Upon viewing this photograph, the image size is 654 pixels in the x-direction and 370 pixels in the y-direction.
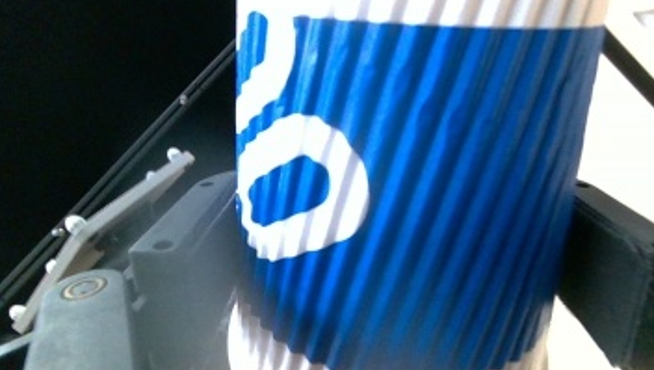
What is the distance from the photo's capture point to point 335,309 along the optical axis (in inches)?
2.44

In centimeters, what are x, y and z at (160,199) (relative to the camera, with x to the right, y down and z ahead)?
(-6.8, 0.6, 17.0)

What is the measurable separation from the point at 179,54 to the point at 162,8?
0.457 feet

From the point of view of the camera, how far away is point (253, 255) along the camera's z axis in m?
0.070

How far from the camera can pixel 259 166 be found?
6.3 centimetres

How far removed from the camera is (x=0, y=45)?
3.361 ft

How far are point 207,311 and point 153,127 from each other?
118.6 cm

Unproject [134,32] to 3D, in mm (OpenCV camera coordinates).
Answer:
(-536, -428, 1145)

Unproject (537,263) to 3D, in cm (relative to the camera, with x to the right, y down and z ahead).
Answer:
(3.3, 1.2, 6.2)

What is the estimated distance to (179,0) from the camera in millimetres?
1191

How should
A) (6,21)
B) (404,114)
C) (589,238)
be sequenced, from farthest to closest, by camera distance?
1. (6,21)
2. (589,238)
3. (404,114)

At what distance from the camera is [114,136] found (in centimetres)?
113.0

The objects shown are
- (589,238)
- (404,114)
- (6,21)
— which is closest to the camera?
(404,114)

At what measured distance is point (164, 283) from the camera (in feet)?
0.220

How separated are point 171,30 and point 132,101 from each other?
0.772 ft

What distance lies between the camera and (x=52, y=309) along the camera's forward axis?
0.062m

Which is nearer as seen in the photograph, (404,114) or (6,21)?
(404,114)

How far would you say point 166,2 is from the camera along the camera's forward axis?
46.32 inches

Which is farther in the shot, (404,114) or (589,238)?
(589,238)

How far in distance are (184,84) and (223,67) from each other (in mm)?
125

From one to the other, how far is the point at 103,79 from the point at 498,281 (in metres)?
1.266

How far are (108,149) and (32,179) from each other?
0.189 metres

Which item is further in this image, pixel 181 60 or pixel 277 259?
pixel 181 60
